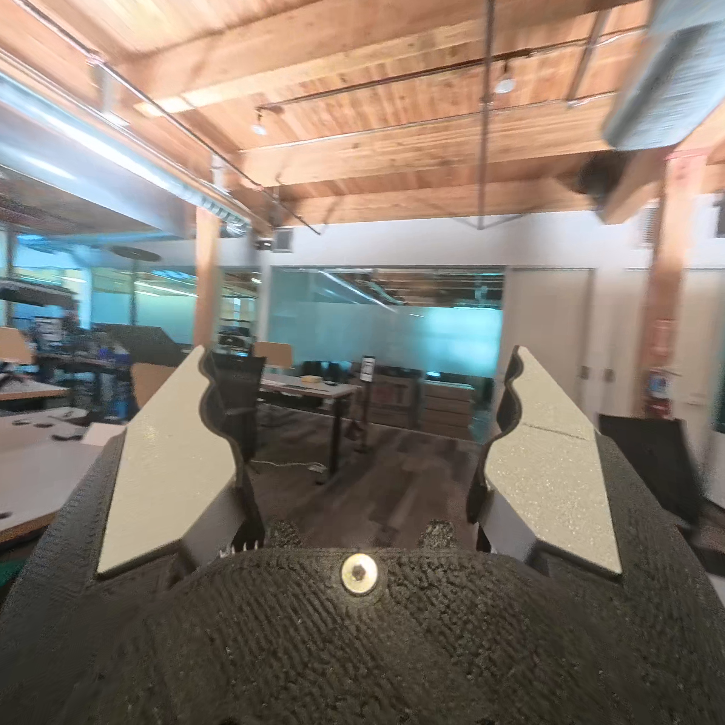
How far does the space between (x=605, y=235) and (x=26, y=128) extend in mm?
5881

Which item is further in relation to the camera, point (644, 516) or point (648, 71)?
point (648, 71)

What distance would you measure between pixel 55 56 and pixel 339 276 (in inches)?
133.90

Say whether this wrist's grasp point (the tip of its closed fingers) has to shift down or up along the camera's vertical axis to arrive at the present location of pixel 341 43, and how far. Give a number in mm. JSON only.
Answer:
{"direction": "up", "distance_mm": 2044}

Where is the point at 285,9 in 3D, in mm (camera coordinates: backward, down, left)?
(-2084, -2418, 529)

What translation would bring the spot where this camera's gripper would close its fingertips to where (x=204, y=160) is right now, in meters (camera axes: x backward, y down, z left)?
(-3.622, -2.496, 1.966)

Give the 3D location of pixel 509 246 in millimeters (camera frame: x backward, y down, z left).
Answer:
(-3960, -1507, -1915)

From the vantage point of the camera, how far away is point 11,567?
1337 millimetres

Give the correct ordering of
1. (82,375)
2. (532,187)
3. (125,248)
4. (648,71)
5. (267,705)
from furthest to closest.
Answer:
1. (82,375)
2. (532,187)
3. (125,248)
4. (648,71)
5. (267,705)

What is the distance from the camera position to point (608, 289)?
3611 millimetres

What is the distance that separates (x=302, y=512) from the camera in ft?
7.07

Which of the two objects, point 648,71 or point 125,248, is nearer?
point 648,71

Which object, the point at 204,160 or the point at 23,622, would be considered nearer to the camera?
the point at 23,622

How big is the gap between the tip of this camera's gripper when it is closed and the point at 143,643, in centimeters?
12.6

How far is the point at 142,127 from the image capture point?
310.9cm

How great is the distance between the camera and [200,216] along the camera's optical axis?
12.985 ft

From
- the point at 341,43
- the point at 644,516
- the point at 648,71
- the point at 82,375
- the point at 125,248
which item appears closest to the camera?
the point at 644,516

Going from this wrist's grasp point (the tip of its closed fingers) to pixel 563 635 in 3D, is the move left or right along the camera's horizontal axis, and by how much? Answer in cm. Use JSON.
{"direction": "right", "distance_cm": 2.9}

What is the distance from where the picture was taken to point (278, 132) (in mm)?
3335

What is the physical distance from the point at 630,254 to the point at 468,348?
2.07 meters

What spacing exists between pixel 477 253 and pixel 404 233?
1080 mm

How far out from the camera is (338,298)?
4.91 m

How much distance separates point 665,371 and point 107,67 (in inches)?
177.42

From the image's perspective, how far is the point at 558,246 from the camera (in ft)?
12.38

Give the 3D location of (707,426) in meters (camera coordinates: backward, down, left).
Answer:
(-3.368, 0.713, -3.823)

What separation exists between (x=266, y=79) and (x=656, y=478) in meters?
3.40

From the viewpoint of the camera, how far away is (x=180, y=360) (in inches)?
47.07
